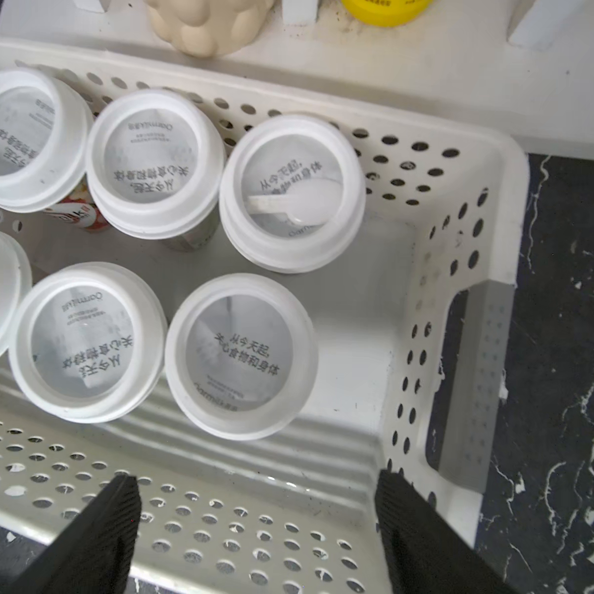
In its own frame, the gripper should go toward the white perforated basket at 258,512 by 0.1 cm to the left and 10.0 cm down.
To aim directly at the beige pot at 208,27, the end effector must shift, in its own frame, up.
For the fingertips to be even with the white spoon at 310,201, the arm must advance 10.1 cm.
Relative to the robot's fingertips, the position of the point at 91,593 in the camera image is lower.
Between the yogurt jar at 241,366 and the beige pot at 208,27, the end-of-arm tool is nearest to the yogurt jar.
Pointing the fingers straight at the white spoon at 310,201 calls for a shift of 2.3 cm to the right and 5.6 cm up.
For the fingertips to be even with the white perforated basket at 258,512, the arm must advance 5.9 cm.
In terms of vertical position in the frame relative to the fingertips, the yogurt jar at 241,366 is further up.
